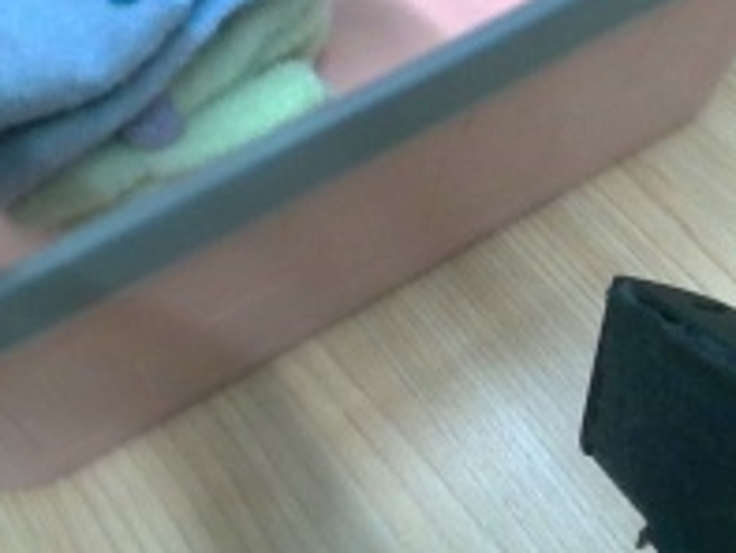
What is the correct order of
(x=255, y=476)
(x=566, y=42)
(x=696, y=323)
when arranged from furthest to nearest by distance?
(x=255, y=476) → (x=566, y=42) → (x=696, y=323)

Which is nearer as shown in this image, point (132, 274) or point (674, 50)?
point (132, 274)

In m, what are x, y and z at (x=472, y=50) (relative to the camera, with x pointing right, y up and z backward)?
(0.017, 0.039, -0.145)

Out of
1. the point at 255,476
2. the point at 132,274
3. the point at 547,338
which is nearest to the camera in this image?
the point at 132,274

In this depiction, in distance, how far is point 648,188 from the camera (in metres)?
0.241

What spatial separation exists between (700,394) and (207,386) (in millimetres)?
135

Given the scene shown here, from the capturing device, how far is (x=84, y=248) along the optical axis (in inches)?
4.81

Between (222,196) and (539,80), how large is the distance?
76 mm

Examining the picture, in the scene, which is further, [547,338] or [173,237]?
[547,338]

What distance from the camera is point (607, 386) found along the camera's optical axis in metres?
0.095

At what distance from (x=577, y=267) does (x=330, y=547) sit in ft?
0.321

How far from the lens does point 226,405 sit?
0.202 metres

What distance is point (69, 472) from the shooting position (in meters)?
0.190

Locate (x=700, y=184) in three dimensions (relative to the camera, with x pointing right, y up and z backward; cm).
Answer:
(8.8, 2.5, -24.3)

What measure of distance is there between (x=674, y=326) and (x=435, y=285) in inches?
5.43

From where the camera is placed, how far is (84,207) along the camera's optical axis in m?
0.195

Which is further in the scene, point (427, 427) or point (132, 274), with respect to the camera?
point (427, 427)

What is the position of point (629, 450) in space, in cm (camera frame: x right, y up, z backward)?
(2.7, -1.8, -9.2)

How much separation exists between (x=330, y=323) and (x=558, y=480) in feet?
0.210

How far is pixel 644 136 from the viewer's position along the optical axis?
9.41 inches

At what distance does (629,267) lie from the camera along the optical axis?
0.227 metres

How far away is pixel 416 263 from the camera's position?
212 mm

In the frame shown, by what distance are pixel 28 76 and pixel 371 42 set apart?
0.429 ft
